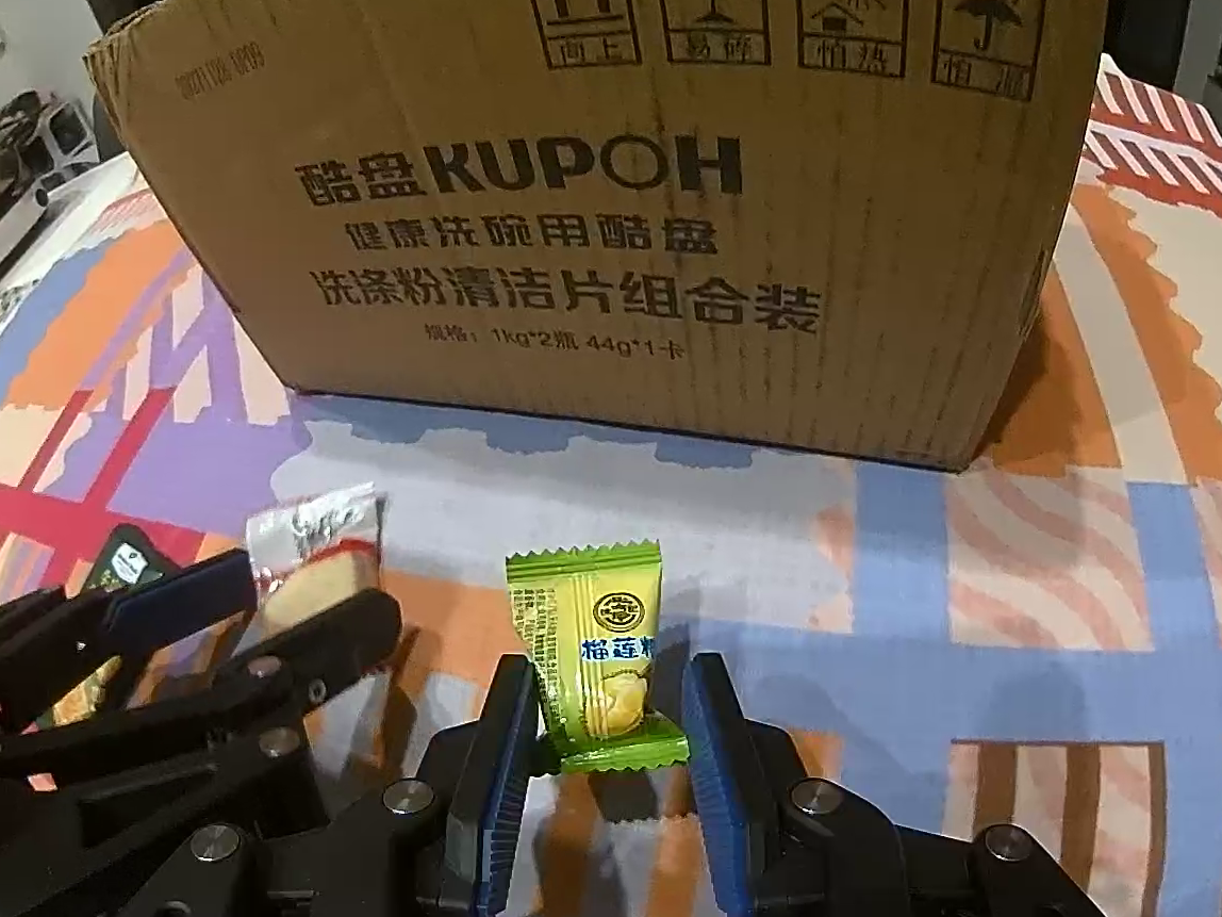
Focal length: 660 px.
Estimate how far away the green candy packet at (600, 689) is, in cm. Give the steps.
Actual size ~ 4.3 cm
Edges: (580, 548), (612, 769)
Apparent size = sqrt((612 - 580)**2 + (769 - 548)**2) = 223 px
Distance = focal length * actual size / apparent size = 660 * 4.3 / 223 = 12.7 cm
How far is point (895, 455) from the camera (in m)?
0.163
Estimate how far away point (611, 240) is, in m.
0.129
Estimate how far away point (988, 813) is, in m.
0.116
